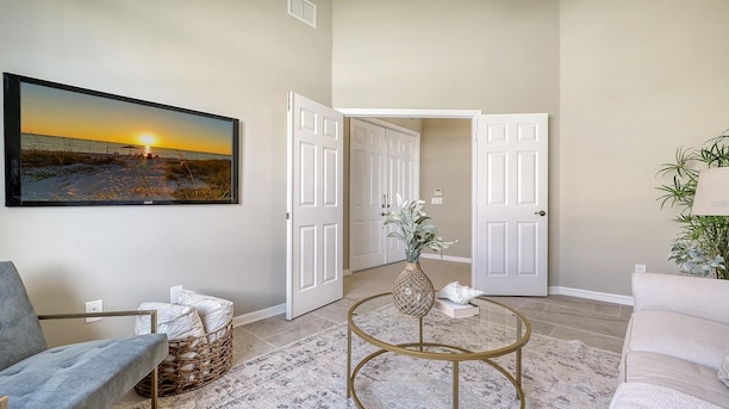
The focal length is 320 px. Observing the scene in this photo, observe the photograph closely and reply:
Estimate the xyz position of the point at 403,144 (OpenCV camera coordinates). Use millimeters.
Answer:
(680, -1043, 5613)

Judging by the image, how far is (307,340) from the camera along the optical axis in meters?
2.33

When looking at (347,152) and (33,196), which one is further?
(347,152)

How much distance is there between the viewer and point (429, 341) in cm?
192

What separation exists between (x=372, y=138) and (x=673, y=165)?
3488mm

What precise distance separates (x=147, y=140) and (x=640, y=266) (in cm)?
431

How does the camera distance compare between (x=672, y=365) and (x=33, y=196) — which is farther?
(x=33, y=196)

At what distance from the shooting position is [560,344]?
224 centimetres

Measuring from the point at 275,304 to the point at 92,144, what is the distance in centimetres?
179

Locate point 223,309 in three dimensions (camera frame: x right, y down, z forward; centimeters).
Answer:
(-84, 62, 192)

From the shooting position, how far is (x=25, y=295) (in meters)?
1.45

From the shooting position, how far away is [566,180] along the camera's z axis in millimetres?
3435

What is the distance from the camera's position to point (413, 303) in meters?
1.60

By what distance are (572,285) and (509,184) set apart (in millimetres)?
1294

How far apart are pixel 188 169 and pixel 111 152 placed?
46cm

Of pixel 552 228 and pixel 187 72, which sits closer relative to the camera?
pixel 187 72

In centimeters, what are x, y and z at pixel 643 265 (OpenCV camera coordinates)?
(268, 58, 305)

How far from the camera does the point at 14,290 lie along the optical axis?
1.42m

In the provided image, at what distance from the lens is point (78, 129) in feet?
6.16

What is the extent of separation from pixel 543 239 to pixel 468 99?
1684mm

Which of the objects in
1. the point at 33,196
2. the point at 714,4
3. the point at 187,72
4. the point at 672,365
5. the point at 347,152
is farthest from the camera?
the point at 347,152

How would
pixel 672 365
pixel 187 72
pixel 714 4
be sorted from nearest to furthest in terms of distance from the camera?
pixel 672 365 → pixel 187 72 → pixel 714 4

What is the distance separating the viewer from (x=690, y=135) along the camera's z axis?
285 centimetres
